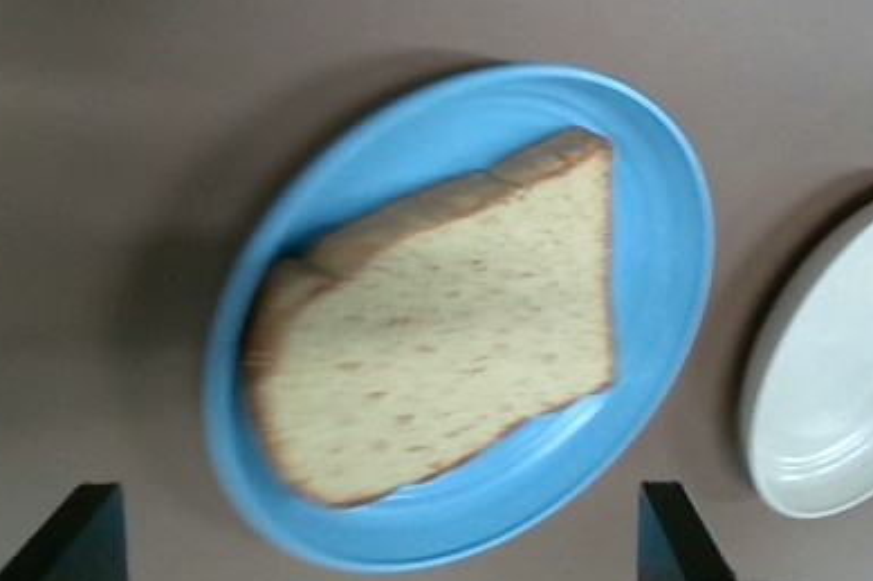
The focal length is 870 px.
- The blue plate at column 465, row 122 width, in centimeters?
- 19.8 centimeters
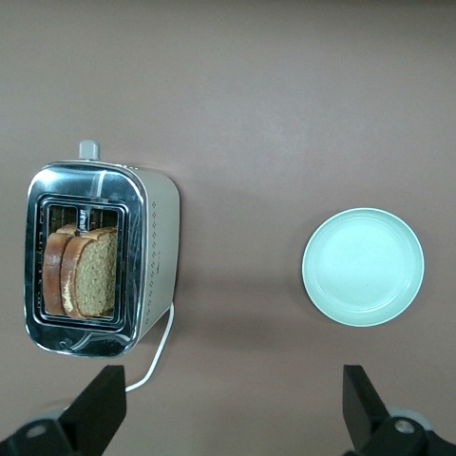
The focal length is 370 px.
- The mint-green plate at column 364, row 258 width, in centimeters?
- 19.9 centimeters
